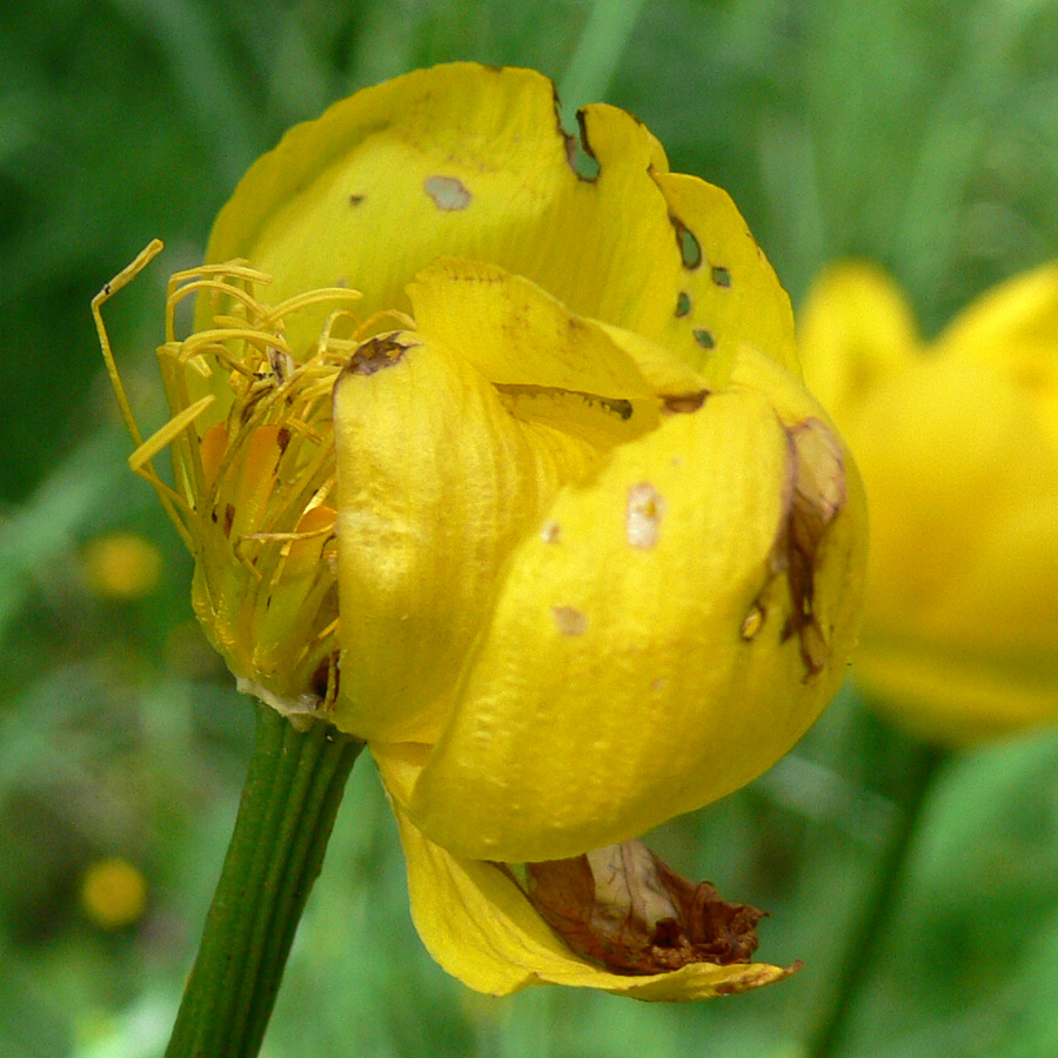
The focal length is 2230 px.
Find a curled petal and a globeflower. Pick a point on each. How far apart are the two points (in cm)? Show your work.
Curled petal: at (645, 647), depth ≈ 7.1 cm
Globeflower: at (516, 508), depth ≈ 7.7 cm
Difference in the image plane ≈ 0.6 cm
Depth difference = 7.7 - 7.1 = 0.6 cm
Total distance = sqrt(difference in the image plane^2 + depth difference^2) = sqrt(0.6^2 + 0.6^2) = 0.8 cm
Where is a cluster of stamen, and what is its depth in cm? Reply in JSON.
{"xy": [252, 475], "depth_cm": 8.1}
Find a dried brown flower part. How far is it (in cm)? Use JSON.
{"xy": [638, 911], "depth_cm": 8.1}
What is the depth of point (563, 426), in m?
0.080
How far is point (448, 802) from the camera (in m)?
0.074
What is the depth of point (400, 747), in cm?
8.0
